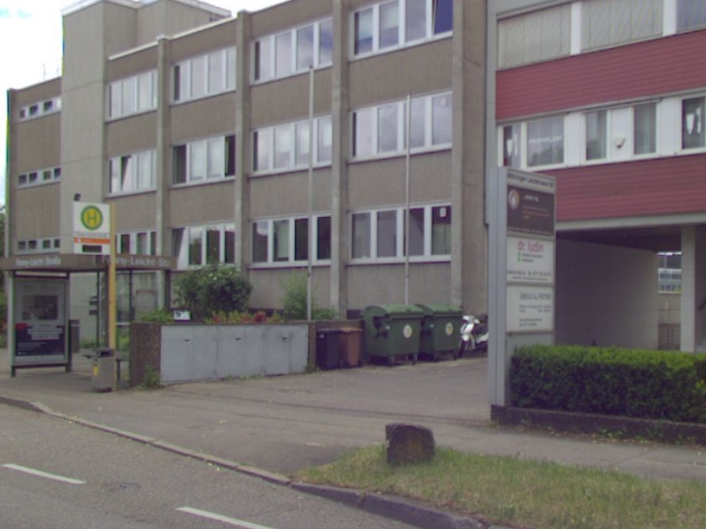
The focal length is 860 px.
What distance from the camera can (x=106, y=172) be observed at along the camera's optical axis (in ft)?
125

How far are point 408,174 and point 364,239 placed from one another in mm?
2775

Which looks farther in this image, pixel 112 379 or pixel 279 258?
pixel 279 258

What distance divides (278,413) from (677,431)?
5.17 m

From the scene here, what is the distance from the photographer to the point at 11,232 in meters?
43.5

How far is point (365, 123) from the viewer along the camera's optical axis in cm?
2915

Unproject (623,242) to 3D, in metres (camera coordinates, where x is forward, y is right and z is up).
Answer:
(31.28, 9.88, 0.77)

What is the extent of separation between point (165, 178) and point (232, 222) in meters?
3.70

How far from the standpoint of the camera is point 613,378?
993 centimetres

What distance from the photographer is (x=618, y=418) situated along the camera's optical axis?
9658 millimetres

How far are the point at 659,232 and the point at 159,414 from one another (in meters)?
21.1

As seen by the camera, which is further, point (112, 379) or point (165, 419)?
point (112, 379)

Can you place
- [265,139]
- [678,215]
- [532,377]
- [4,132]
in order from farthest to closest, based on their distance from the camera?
[4,132] → [265,139] → [678,215] → [532,377]

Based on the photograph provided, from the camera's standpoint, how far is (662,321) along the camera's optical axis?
114ft

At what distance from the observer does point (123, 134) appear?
37.1 metres

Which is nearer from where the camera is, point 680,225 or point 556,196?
point 556,196

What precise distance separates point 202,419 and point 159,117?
25004mm

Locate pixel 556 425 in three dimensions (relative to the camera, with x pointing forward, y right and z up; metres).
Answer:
(9.76, 2.33, -1.79)

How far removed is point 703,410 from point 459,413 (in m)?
2.94

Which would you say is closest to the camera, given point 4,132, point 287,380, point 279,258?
point 287,380

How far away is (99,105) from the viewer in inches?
1500

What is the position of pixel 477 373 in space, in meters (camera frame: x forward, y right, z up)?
(16.48, 2.39, -2.05)

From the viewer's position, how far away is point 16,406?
1354cm
